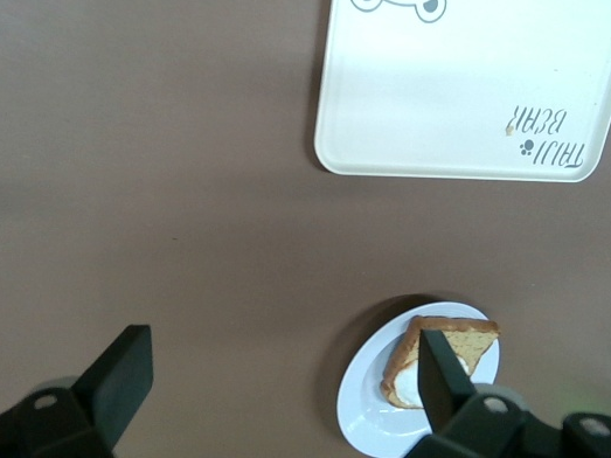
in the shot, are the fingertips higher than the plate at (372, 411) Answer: Yes.
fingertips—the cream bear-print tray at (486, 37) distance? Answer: Around 416 millimetres, I'd say.
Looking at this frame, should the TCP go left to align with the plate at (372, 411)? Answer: no
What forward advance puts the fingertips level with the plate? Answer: 358 millimetres.
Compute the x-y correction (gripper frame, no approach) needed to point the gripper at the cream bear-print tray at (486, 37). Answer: Go 188 millimetres right and 185 millimetres up.
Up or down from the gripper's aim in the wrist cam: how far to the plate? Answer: Target offset 246 millimetres down.
